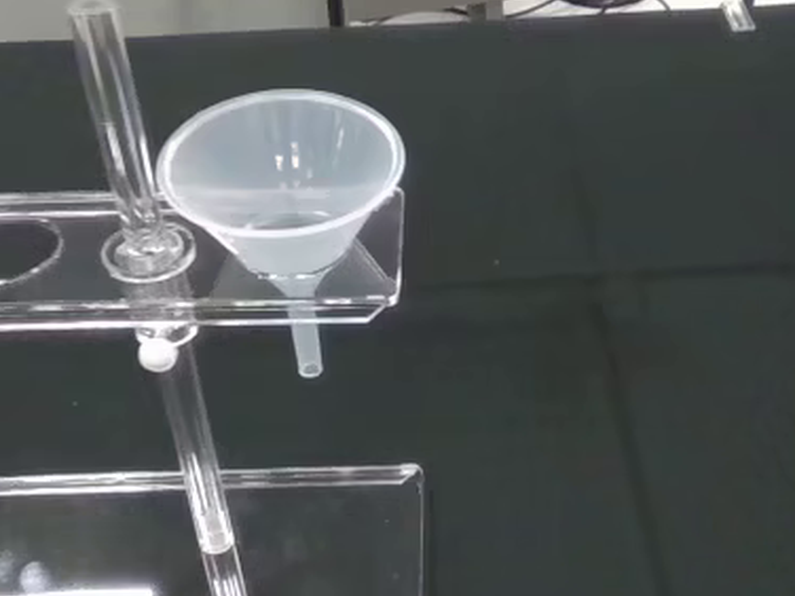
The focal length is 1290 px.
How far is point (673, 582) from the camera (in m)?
0.606
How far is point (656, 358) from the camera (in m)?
0.724
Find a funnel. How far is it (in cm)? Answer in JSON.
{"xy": [282, 172], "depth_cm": 50.6}
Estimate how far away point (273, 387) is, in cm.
71.1
